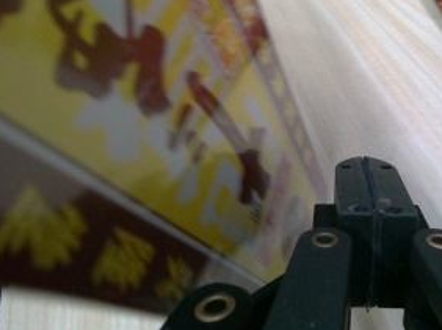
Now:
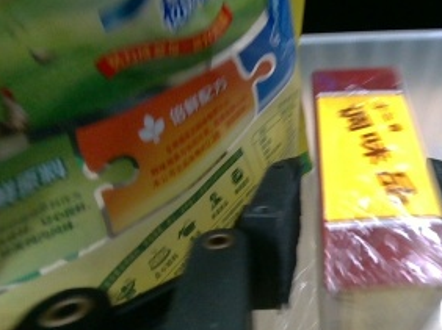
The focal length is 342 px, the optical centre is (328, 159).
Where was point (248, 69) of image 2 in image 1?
out of view
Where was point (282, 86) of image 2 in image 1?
out of view
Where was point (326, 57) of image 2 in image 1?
out of view
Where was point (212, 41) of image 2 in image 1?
out of view
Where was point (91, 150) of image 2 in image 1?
out of view
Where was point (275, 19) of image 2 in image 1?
out of view
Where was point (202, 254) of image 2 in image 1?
on the gripper
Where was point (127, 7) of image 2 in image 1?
out of view
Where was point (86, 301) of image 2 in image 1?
on the gripper
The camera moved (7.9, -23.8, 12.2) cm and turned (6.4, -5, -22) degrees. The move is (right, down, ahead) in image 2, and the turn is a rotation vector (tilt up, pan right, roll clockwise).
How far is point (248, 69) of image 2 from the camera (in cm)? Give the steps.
Same point in image 1: out of view, so can't triangulate
Depth by eye ≈ 10.4 cm
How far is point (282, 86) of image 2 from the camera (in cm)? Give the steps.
Same point in image 1: out of view, so can't triangulate
Depth by eye ≈ 12.4 cm
